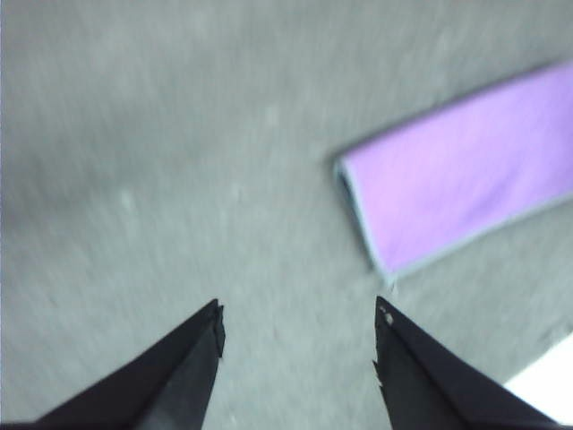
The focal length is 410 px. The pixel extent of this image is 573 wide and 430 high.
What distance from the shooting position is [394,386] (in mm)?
104

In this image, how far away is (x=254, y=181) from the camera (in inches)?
12.71

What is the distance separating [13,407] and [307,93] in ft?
1.028

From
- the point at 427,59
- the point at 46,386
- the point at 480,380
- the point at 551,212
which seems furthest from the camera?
the point at 551,212

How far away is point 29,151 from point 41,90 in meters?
0.044

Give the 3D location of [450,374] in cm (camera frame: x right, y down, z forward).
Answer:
(3.1, 3.3, 8.4)

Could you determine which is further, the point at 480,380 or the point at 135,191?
the point at 135,191

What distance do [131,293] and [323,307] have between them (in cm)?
14.9

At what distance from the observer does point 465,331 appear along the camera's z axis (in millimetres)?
365

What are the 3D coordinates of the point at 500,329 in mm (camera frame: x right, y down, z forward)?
(186, 105, 375)

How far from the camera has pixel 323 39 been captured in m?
0.340

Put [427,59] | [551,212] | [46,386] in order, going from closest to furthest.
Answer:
[46,386] < [427,59] < [551,212]

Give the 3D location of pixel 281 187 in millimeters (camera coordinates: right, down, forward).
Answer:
(-13, -22, 328)

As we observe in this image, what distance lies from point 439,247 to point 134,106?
0.878 feet

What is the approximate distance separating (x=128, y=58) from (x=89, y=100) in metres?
0.042

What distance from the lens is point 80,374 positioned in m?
0.289

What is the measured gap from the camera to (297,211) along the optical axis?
33.1 cm

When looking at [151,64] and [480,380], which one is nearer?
[480,380]

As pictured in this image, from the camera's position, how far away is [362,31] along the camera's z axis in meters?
0.349

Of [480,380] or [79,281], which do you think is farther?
[79,281]

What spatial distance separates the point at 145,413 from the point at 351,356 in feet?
0.946

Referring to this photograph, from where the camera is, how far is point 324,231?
336mm

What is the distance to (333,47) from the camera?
0.342 metres
